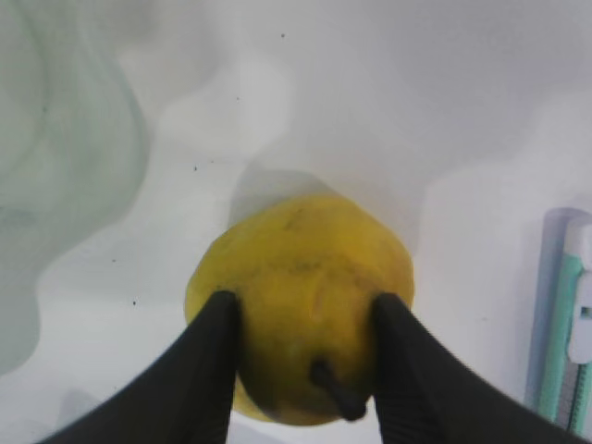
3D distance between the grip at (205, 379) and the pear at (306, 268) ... 37 mm
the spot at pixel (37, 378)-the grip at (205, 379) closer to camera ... the grip at (205, 379)
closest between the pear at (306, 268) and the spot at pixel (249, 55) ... the pear at (306, 268)
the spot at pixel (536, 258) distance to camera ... 167 mm
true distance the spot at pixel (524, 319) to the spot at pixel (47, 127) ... 196 mm
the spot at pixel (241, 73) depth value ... 167 mm
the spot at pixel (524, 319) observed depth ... 171 mm
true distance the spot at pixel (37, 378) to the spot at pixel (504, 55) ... 228 mm
